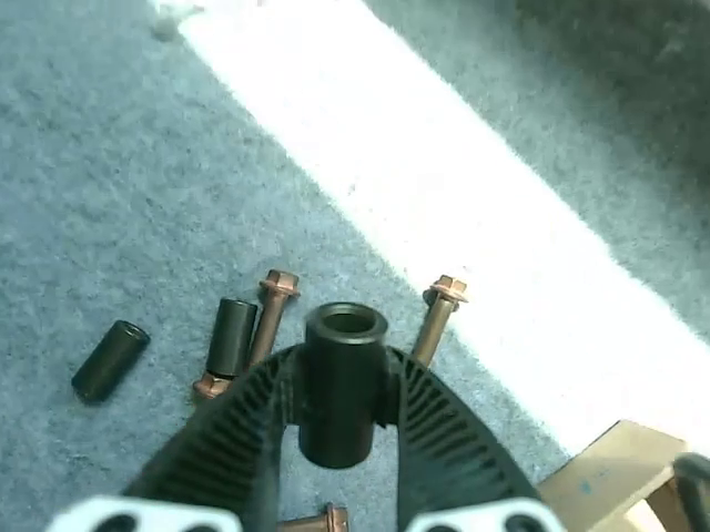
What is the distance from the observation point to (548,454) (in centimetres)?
26.4

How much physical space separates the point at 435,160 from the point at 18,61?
8.21 inches

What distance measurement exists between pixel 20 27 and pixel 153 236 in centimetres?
11.9

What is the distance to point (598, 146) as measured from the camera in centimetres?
27.3

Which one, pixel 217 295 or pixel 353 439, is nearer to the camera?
pixel 353 439

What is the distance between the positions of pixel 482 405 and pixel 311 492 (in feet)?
0.318

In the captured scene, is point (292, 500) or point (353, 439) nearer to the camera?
point (353, 439)

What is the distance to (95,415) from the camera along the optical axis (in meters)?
0.238

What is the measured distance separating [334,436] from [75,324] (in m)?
0.181

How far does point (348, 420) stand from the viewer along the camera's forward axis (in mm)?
112

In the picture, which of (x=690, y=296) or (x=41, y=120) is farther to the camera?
(x=690, y=296)

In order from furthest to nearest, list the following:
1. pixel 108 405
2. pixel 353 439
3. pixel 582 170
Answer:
pixel 582 170 → pixel 108 405 → pixel 353 439

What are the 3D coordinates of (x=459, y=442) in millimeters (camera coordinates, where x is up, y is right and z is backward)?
(-32, 16, -90)

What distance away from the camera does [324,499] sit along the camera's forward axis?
24.9 cm

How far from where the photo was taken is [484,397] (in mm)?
261

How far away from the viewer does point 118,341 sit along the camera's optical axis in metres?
0.227

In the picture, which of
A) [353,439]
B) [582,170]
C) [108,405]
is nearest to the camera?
[353,439]

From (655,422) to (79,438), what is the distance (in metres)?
0.294

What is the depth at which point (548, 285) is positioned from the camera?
0.268 metres

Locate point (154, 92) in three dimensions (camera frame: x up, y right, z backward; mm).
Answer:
(85, -104, -245)

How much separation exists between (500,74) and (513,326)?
0.134 metres

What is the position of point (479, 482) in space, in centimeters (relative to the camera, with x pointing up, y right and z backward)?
(-3.5, 1.8, -8.1)

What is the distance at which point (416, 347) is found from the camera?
251mm
